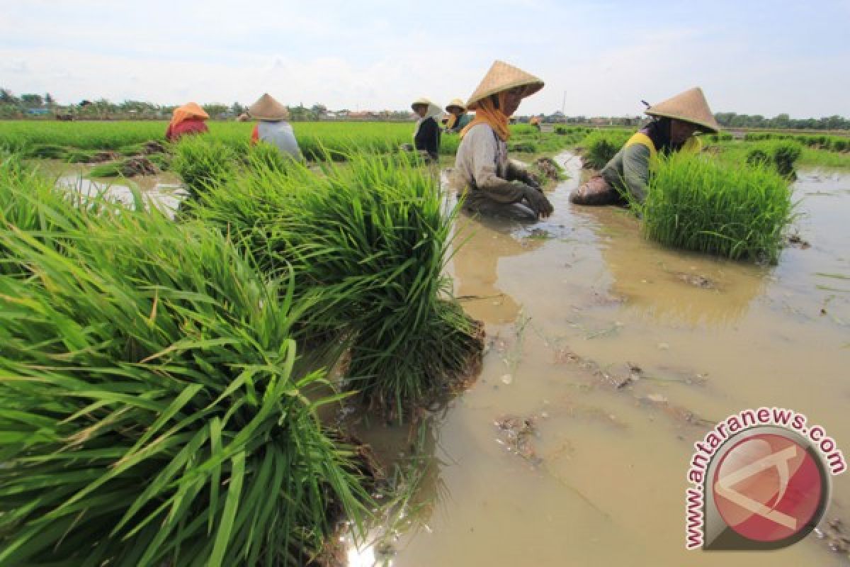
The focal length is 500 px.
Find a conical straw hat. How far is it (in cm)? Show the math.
Pixel: (503, 82)
Endpoints: (469, 97), (535, 76)
Apparent size = sqrt((535 - 469)^2 + (97 - 76)^2) = 69 px
Real size ≈ 37.5 cm
Distance from the camera = focal length * real size / apparent size = 500 * 37.5 / 69 = 271.7 cm
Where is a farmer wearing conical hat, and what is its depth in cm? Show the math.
Pixel: (491, 152)
Endpoints: (496, 61), (500, 216)
Apparent size = sqrt((500 - 496)^2 + (216 - 61)^2) = 155 px
Real size ≈ 88.3 cm
Distance from the camera = focal length * real size / apparent size = 500 * 88.3 / 155 = 284.8 cm
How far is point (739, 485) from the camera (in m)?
1.107
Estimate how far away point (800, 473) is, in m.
1.141
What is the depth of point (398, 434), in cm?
134.5
